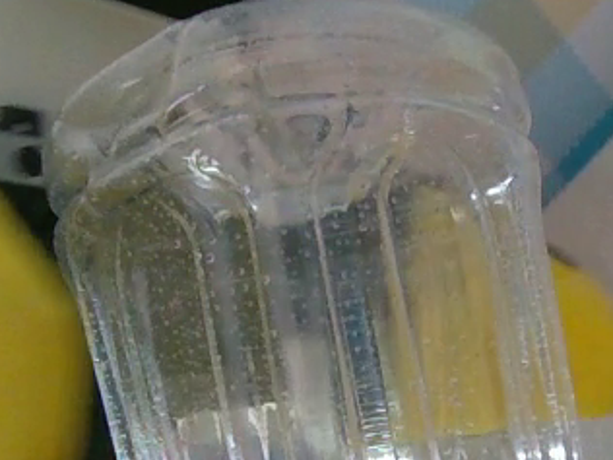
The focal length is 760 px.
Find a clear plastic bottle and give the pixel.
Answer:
(326, 356)

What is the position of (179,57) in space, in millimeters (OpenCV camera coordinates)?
(-12, -17, 79)

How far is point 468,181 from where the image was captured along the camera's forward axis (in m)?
0.080

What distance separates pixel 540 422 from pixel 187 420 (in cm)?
3.8

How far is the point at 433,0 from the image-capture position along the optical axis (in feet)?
2.255

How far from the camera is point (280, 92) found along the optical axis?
75 millimetres

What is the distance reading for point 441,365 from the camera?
0.252 feet

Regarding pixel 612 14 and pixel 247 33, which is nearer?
pixel 247 33

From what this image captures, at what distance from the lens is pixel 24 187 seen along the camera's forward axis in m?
0.146

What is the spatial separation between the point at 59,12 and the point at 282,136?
0.288 ft

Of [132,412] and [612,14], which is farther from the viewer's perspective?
[612,14]

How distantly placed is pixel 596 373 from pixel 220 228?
83 millimetres

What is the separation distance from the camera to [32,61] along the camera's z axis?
0.150 metres

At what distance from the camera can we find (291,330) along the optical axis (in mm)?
74

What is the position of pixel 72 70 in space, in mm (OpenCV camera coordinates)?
(-43, -29, 151)

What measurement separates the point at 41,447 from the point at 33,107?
0.101 meters

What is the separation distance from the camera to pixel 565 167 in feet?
2.464
